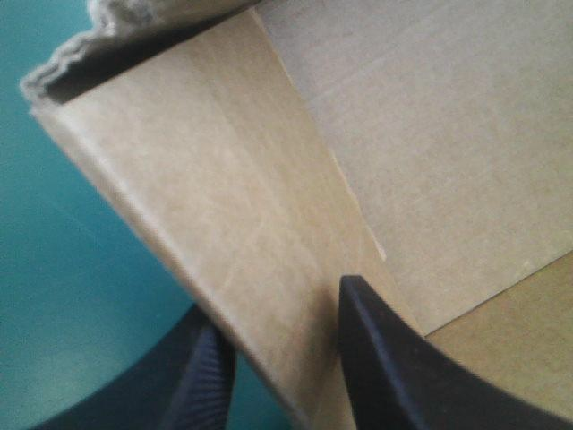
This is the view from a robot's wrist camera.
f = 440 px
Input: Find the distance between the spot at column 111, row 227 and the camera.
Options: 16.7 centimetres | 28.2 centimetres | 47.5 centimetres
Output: 28.2 centimetres
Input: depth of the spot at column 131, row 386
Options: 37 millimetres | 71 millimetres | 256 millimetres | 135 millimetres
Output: 71 millimetres
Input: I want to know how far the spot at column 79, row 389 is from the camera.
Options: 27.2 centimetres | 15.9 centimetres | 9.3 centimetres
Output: 27.2 centimetres
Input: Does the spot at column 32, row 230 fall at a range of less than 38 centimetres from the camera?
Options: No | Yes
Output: Yes
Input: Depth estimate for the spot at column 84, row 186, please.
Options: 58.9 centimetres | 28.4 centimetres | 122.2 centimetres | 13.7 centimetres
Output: 28.4 centimetres
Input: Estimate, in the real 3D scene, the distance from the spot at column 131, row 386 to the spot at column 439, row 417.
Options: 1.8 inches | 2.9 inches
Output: 1.8 inches
